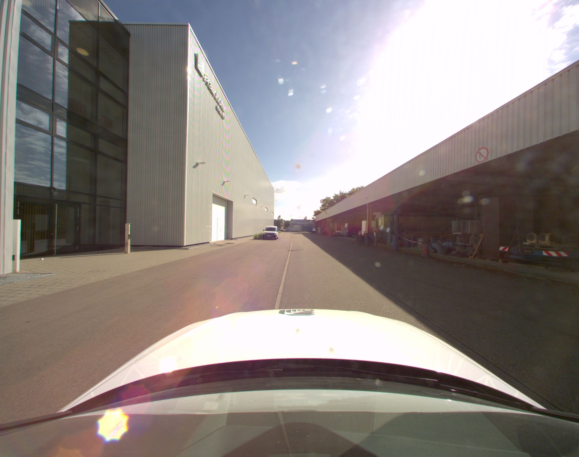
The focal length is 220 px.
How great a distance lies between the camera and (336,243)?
21510mm

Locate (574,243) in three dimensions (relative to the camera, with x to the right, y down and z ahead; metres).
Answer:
(8.95, 0.51, 6.89)

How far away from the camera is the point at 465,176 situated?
15199mm

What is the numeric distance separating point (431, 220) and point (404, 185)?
420 inches

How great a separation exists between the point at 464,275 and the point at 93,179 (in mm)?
20175

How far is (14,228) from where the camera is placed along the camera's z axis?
18.0ft

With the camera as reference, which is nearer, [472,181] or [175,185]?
[175,185]

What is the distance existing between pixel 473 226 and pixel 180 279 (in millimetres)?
12712

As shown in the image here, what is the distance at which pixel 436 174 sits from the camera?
1104 centimetres

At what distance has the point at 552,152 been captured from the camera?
10.6 meters

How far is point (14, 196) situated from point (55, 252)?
621cm

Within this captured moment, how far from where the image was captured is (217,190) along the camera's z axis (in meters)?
20.0

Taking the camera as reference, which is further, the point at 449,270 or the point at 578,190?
the point at 578,190

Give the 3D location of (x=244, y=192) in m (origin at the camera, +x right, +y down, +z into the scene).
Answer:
(-6.89, -4.91, 30.64)

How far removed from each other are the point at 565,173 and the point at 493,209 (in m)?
9.42

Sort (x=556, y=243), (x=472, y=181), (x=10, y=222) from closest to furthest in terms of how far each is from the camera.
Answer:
(x=10, y=222) → (x=556, y=243) → (x=472, y=181)

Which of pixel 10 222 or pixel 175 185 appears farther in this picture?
pixel 175 185

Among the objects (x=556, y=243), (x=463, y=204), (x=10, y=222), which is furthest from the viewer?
(x=463, y=204)

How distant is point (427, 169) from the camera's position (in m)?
11.8

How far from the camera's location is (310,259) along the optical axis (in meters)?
10.8

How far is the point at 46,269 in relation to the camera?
675cm

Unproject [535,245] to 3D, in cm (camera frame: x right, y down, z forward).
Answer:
(829, 63, 744)

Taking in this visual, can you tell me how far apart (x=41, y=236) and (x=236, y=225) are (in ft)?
58.1
